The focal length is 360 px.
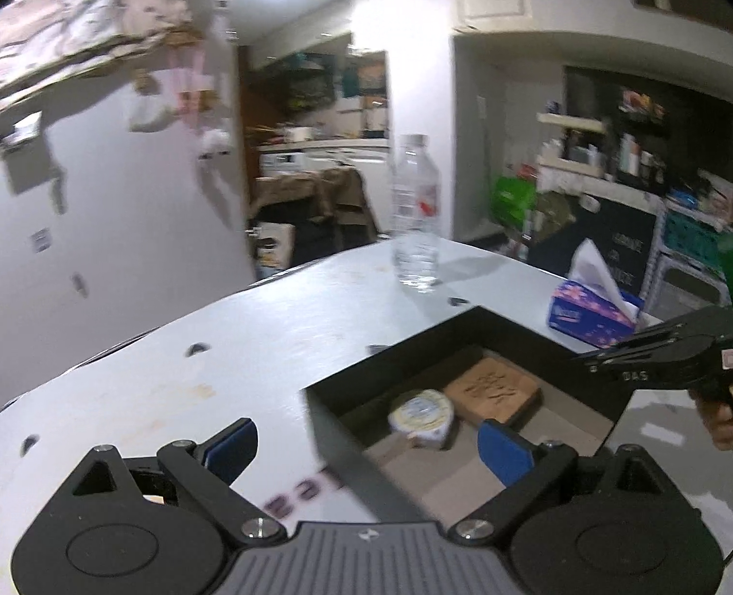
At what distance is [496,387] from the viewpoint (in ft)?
0.969

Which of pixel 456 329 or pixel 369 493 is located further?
pixel 456 329

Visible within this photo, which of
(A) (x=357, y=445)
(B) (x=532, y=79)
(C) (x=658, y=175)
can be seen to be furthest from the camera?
(B) (x=532, y=79)

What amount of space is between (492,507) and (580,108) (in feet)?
6.535

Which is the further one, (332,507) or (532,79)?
(532,79)

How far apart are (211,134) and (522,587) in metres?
1.139

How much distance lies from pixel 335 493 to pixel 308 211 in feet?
3.460

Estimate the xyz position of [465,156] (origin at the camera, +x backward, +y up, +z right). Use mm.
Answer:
(-1696, 723, 496)

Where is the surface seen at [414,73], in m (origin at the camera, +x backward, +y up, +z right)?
(-1.620, 1.179, 0.246)

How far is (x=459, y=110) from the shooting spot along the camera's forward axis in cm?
157.7

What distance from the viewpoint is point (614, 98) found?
4.101 feet

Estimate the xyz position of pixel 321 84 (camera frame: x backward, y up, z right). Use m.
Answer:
(-2.769, 1.875, -0.386)

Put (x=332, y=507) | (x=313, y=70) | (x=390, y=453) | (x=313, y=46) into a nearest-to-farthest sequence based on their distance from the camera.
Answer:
(x=332, y=507), (x=390, y=453), (x=313, y=46), (x=313, y=70)

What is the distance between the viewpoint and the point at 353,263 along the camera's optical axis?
617 mm

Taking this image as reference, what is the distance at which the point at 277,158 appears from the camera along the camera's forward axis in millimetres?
2811

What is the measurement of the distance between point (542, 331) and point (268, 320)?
34.9 cm

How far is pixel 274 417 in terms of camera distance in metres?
0.304

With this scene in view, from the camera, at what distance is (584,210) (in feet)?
4.399

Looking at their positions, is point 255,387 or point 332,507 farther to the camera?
point 255,387

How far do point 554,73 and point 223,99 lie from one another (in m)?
1.625

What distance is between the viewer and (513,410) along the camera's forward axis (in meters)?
0.269

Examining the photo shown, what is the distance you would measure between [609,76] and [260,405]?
6.473 feet

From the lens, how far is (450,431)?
277 millimetres
